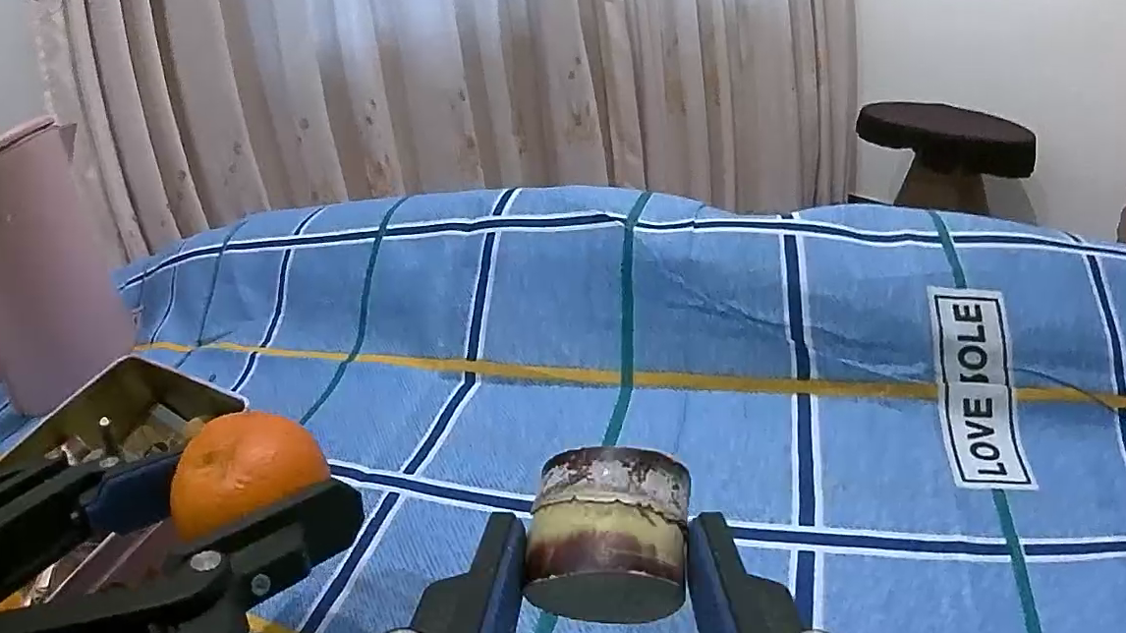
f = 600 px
Which way does the small round brown-and-cream cake have to go in the picture to reach the tin at <143, 401>? Up or down? Return JSON.
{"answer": "up"}
Toward which side of the frame must the small round brown-and-cream cake be moved to get to the tin at <143, 401>? Say left or right. Return JSON.
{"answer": "left"}
When the tin at <143, 401> is moved over to the small round brown-and-cream cake, does it end up farther from the camera or closer to it? Return JSON.
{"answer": "closer"}
